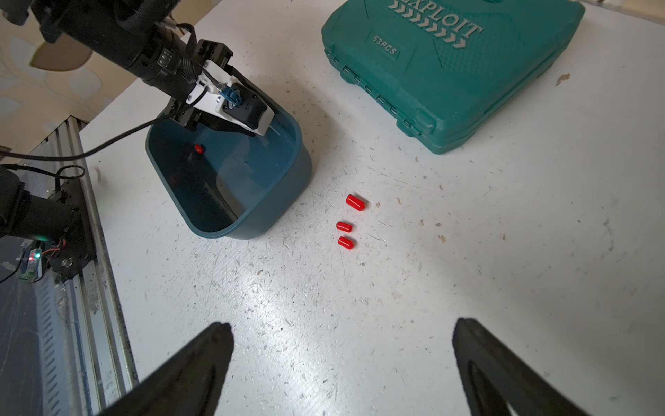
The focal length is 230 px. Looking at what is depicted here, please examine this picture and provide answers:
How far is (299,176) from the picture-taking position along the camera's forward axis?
0.903 ft

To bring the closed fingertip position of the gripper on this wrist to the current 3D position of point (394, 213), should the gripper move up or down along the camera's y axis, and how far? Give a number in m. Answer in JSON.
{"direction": "up", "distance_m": 0.041}

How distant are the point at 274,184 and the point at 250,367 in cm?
19.0

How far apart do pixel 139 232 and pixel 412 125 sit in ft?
1.409

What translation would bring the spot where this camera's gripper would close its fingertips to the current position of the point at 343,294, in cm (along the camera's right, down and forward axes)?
(0.6, 4.1, 15.9)

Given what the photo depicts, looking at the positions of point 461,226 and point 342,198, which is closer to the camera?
point 461,226

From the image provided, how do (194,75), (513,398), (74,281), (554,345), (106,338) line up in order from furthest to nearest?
(74,281) > (106,338) > (194,75) > (554,345) > (513,398)

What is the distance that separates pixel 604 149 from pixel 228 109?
383 millimetres

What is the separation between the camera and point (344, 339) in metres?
0.240

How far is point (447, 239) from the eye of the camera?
0.797 ft

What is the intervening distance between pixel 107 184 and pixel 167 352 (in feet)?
1.071

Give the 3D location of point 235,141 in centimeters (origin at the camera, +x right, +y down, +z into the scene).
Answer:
(-16.3, -9.3, 37.0)

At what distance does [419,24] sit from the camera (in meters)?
0.271

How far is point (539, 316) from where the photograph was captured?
8.00 inches

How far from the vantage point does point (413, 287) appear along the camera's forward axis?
23.7 cm

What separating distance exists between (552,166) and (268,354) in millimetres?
350

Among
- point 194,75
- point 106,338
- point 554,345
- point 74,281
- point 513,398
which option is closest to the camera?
point 513,398

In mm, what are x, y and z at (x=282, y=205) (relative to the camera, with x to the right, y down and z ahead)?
(-67, 2, 285)

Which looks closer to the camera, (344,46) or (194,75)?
(194,75)

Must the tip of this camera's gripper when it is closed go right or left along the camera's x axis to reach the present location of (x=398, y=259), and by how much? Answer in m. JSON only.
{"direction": "right", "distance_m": 0.065}

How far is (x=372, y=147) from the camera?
302 millimetres

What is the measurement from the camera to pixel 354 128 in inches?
12.53

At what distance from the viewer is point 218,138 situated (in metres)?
0.383

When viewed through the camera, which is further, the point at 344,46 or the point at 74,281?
the point at 74,281

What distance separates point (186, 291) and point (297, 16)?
46.9 cm

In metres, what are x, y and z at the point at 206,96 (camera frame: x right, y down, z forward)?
(-0.142, -0.108, 0.252)

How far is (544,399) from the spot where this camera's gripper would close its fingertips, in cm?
6.3
